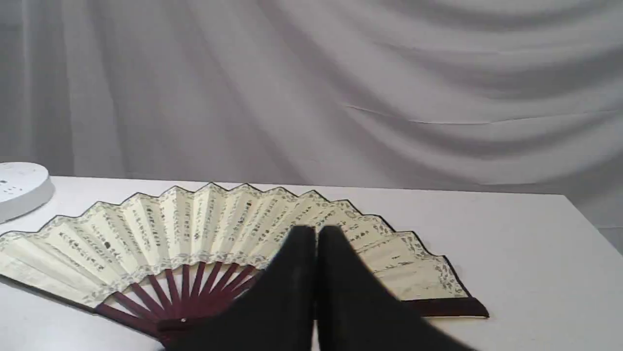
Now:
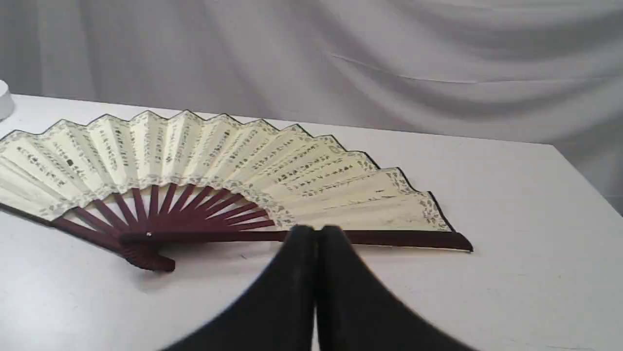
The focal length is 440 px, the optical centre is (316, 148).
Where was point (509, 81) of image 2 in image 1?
[521, 119]
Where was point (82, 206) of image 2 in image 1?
[121, 291]
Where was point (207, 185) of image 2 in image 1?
[233, 262]
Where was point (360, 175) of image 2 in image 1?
[376, 240]
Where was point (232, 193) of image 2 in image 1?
[257, 269]
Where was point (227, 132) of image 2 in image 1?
[248, 203]
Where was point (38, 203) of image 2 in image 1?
[81, 290]
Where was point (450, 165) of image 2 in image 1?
[464, 224]
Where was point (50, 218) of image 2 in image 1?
[93, 305]
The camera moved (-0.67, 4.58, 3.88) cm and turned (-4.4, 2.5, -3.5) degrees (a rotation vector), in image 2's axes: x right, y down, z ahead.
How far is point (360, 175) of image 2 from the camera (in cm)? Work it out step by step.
In image 1: (376, 240)
Lens distortion: small
With the camera's turn undone = (376, 240) rotated by (4.4, -2.5, 3.5) degrees = (351, 208)
Disparity in y = 208 - 175 = 33 px
Pixels from centre = 208 - 148 = 60 px
Depth = (focal length * move down - pixels from centre * move ahead) / disparity = (440 * 4.58 - 60 * 3.88) / 33 = (2015.2 - 232.8) / 33 = 1782.4 / 33 = 54.0 cm
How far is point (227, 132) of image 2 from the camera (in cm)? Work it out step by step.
In image 1: (248, 203)
Lens distortion: small
With the camera's turn undone = (248, 203) rotated by (4.4, -2.5, 3.5) degrees = (226, 164)
Disparity in y = 164 - 132 = 32 px
Pixels from centre = 164 - 148 = 16 px
Depth = (focal length * move down - pixels from centre * move ahead) / disparity = (440 * 4.58 - 16 * 3.88) / 32 = (2015.2 - 62.08) / 32 = 1953.12 / 32 = 61.0 cm
